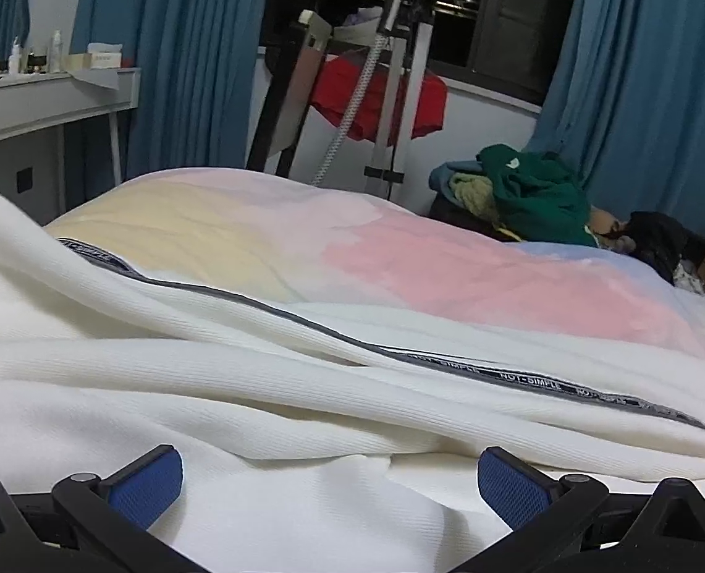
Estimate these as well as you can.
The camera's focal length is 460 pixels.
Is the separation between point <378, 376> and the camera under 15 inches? Yes
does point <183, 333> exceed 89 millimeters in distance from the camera Yes
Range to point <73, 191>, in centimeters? 178.3 centimeters
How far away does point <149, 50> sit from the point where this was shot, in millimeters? 1568 millimeters
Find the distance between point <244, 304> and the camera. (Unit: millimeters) 246 millimeters
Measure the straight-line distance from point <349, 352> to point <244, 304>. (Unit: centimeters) 6.2 centimeters
